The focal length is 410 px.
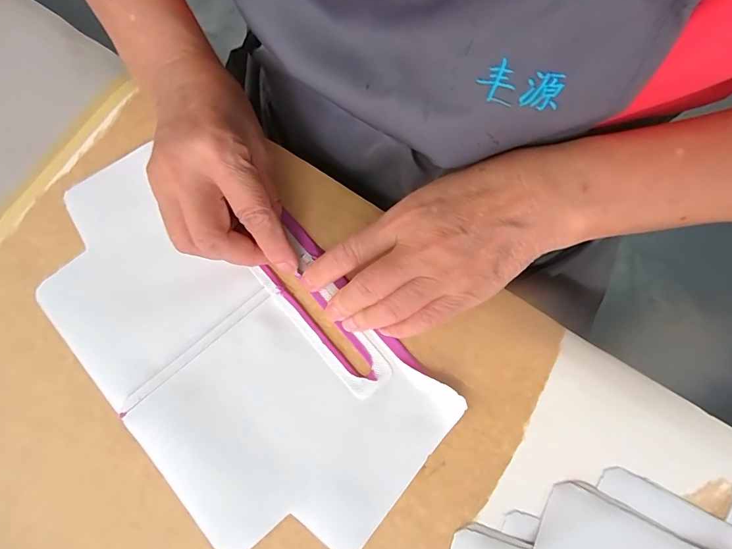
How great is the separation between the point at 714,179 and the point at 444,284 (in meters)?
0.142

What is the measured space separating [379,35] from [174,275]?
193 mm

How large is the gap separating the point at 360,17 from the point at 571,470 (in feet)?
0.950

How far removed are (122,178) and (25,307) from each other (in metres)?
0.108

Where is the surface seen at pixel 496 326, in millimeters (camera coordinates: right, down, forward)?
(87, 35, 275)

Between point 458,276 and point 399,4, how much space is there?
136 mm

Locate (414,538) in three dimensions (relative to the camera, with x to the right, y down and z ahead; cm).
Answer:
(2.9, 16.0, 24.4)

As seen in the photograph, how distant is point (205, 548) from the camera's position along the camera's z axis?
235 mm

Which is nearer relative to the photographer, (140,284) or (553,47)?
(553,47)

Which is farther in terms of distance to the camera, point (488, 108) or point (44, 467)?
point (44, 467)

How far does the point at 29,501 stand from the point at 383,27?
33.8 centimetres

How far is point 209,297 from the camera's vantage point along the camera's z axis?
270 mm

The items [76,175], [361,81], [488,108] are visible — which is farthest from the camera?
[76,175]

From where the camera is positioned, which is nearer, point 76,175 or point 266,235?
point 266,235

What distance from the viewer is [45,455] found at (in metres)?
0.242

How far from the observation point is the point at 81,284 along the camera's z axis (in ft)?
0.874

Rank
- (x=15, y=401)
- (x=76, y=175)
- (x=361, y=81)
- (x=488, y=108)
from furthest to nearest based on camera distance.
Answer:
(x=76, y=175), (x=15, y=401), (x=361, y=81), (x=488, y=108)

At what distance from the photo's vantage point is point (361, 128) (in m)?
0.282

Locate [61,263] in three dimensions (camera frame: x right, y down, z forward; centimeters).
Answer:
(-20.7, -0.7, 27.1)

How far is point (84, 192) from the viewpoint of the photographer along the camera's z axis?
11.06 inches

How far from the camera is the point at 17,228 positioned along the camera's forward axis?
0.891 ft

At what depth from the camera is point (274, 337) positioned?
26.8 cm

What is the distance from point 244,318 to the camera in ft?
0.879
